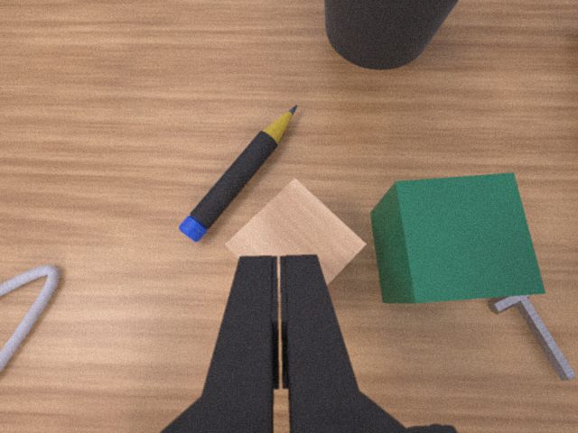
[INFO] the marker @ (234, 179) rearward offset from the block @ (298, 232): 3 cm
[INFO] the hex key @ (536, 330) or the cube @ (454, 240) farther away: the hex key
[INFO] the spot at (138, 400) camera distance: 14 cm
[INFO] depth separation the spot at (42, 330) to the spot at (314, 78): 3 cm
[INFO] d_depth(the spot at (120, 58), the spot at (397, 266)): 6 cm
[INFO] measured depth of the spot at (460, 16): 19 cm
[INFO] depth at the spot at (162, 351): 15 cm
